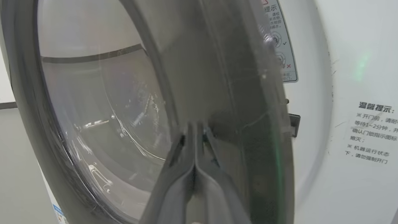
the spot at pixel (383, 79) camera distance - 6.1 inches.
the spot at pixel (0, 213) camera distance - 26.4 inches.
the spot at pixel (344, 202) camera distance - 8.0 inches.
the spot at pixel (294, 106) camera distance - 7.9 inches.
